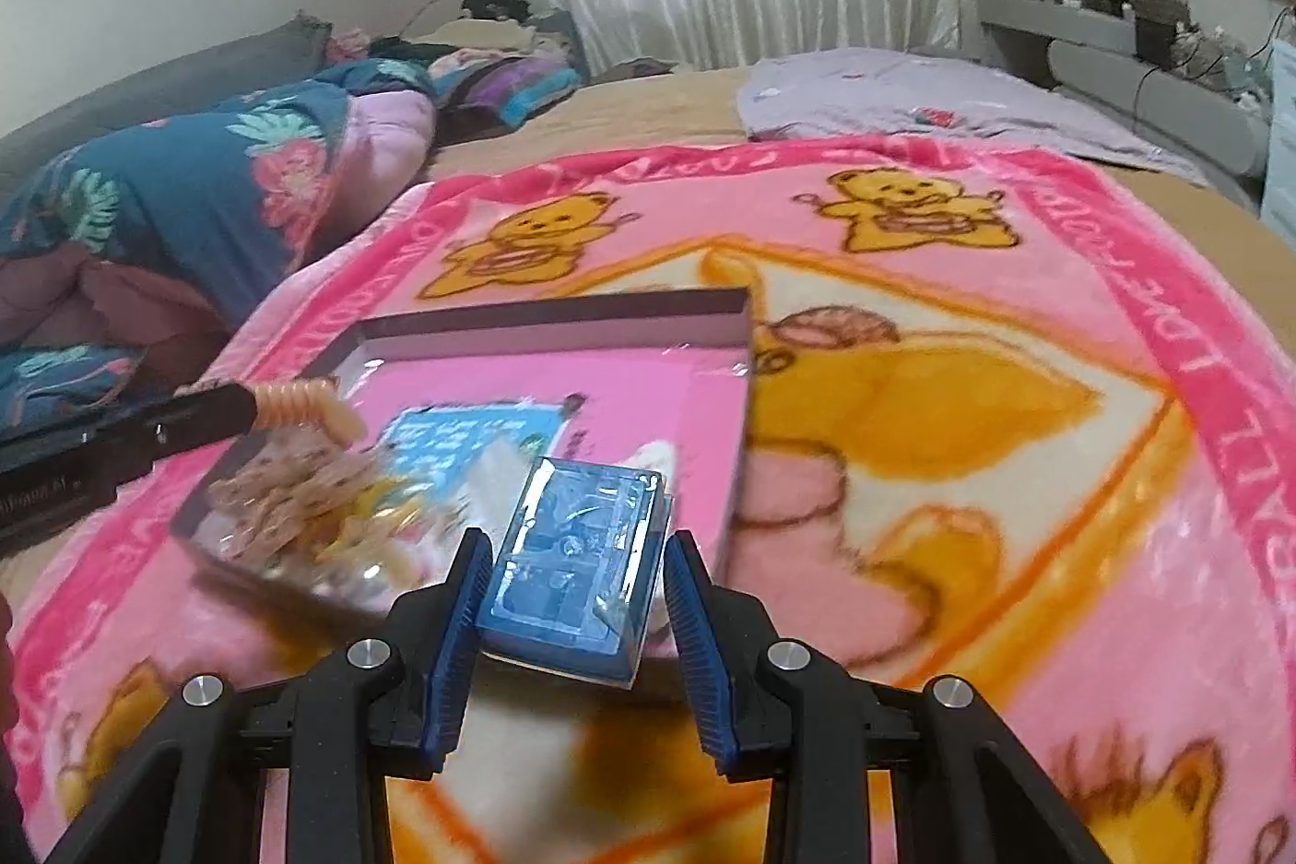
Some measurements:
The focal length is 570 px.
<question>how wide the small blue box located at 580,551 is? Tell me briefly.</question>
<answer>Probably around 3.2 centimetres.</answer>
